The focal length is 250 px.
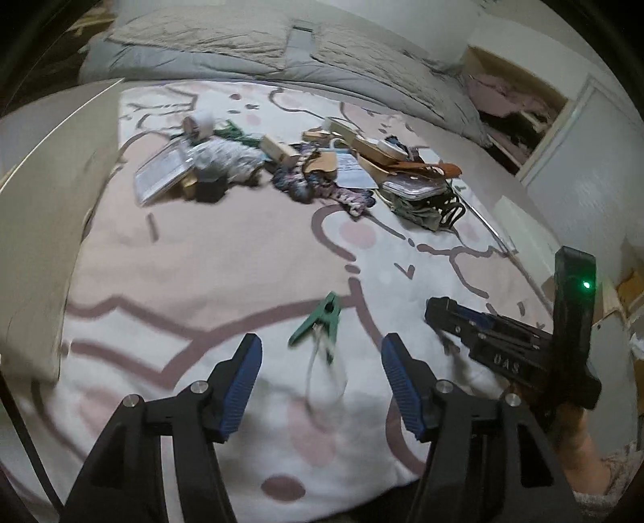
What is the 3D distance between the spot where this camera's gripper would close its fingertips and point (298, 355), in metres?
0.035

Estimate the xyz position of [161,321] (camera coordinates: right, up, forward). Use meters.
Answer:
(-0.107, -0.030, 0.141)

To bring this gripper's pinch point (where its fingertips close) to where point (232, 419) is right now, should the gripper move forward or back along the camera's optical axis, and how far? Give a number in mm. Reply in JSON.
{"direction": "back", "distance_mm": 57}

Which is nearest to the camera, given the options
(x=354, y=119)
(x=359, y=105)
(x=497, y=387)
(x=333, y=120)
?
(x=497, y=387)

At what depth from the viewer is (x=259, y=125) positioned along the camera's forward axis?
1.166 ft

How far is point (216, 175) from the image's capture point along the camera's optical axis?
21.3cm

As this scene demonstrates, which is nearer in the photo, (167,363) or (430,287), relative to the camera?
(167,363)

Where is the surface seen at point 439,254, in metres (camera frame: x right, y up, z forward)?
(0.154, 0.029, 0.291)

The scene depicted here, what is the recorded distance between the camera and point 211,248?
7.42 inches

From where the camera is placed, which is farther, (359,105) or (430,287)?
(359,105)

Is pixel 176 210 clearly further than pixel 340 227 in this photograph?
No

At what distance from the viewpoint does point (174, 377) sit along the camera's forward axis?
0.401 ft

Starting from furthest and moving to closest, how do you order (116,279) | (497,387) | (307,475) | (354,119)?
(354,119) → (497,387) → (116,279) → (307,475)

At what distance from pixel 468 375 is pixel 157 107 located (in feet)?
2.075

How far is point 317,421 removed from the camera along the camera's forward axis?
0.438ft

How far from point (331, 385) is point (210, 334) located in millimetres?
86

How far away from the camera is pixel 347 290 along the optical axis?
205 mm

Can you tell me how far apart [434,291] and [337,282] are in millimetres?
113

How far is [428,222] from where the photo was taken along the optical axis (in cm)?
31.8

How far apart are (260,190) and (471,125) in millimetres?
1328

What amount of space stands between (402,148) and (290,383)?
403 mm

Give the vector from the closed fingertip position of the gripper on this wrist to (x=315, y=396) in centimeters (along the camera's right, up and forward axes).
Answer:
(-0.2, -4.1, 1.2)

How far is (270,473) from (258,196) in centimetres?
24.2

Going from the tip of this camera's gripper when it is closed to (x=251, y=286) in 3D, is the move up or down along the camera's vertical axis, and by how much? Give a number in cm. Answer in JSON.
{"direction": "up", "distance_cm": 2.7}

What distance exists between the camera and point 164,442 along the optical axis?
0.098m

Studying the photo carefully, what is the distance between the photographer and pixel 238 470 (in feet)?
0.338

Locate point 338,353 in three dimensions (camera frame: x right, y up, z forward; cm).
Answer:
(1.3, -5.3, 16.6)
